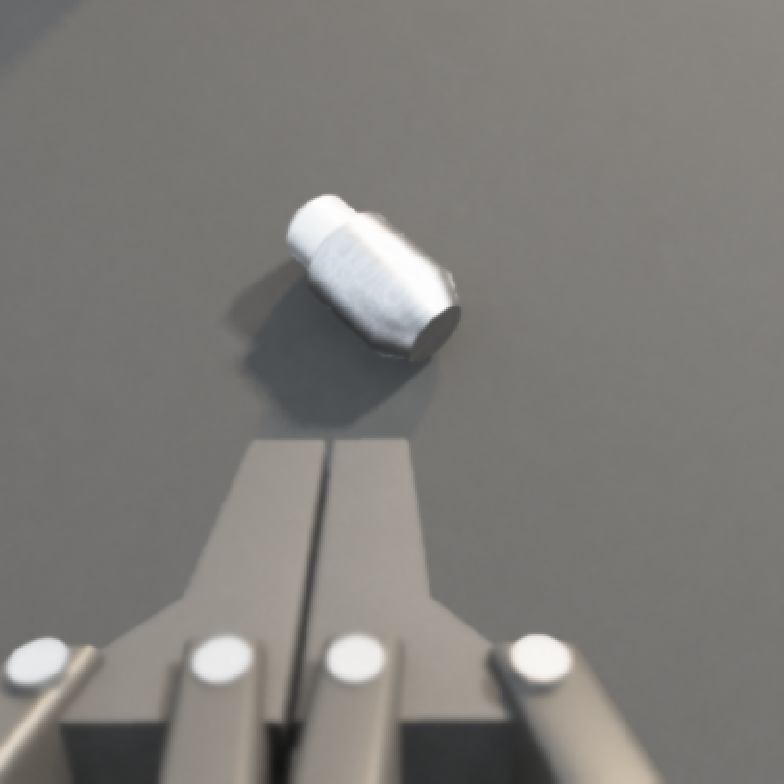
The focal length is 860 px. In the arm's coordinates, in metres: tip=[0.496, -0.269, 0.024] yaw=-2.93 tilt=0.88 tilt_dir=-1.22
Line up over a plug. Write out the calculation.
Plug: at (375, 279)
Going straight down, the gripper lands at: (420, 564)
Offset right in the picture ≈ -0.005 m
Offset up in the picture ≈ 0.053 m
Picture right, in the arm's axes = (cos(yaw), sin(yaw)) = (cos(-2.93), sin(-2.93)) = (-0.978, -0.210)
Picture up, in the arm's axes = (-sin(yaw), cos(yaw)) = (0.210, -0.978)
Move = offset right · picture right + offset up · picture up = -0.005 · (-0.978, -0.210) + 0.053 · (0.210, -0.978) = (0.016, -0.051) m
Target = tip + move = (0.496, -0.269) + (0.016, -0.051) = (0.512, -0.320) m
Length of the move = √(0.016² + (-0.051)²) = 0.053 m
Lined up to begin with (within 0.02 m)? 0.053 ≥ 0.02, so no
